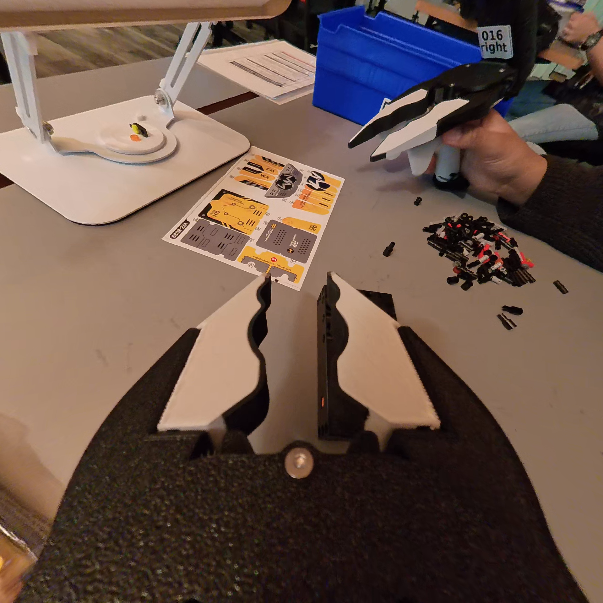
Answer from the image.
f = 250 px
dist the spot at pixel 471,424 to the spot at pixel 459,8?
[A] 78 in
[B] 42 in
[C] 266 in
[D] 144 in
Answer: [A]
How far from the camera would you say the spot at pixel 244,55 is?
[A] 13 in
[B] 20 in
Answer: [B]
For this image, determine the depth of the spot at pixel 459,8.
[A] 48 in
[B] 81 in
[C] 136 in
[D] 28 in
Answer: [A]
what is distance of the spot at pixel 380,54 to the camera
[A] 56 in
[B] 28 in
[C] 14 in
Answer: [C]
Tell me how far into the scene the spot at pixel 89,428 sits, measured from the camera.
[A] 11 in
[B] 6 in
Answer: [B]
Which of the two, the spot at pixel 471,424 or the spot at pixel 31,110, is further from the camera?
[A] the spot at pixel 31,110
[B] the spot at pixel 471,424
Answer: [A]
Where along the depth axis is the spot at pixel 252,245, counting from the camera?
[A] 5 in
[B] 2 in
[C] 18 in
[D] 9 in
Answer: [D]
